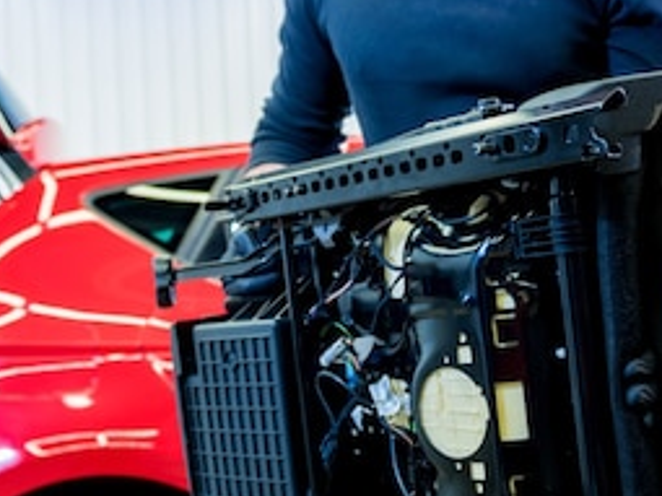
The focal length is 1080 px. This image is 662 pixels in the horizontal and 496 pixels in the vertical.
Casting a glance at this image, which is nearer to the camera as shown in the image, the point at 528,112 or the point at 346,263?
the point at 528,112

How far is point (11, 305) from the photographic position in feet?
7.08

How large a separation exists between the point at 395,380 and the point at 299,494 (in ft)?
0.44

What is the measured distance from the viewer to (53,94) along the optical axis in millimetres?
4956

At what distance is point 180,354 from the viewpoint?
42.1 inches

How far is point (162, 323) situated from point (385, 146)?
1348 mm

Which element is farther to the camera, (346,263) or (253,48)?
(253,48)

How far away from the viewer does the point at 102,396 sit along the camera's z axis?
6.80 feet

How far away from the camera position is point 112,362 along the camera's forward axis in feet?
6.88

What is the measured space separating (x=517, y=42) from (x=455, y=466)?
442mm

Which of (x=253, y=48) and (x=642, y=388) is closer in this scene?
(x=642, y=388)

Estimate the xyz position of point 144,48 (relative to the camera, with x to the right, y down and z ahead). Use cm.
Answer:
(-80, -87, 502)

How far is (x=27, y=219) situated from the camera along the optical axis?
230 cm

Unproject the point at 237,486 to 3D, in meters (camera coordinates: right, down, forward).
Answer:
(-0.09, 0.22, 1.01)

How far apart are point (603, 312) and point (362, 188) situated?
0.69 feet

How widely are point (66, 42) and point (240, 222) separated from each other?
421 centimetres

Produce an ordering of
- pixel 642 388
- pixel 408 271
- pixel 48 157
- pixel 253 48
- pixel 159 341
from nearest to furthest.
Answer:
pixel 642 388
pixel 408 271
pixel 159 341
pixel 48 157
pixel 253 48

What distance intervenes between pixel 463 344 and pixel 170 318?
1384mm

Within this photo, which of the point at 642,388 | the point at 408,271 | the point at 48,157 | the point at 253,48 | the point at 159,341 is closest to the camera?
the point at 642,388

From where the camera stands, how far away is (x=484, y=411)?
780mm

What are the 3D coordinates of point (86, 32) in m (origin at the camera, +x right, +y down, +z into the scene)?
(-1.03, -0.92, 4.99)

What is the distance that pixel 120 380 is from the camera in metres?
2.09

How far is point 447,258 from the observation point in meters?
0.82
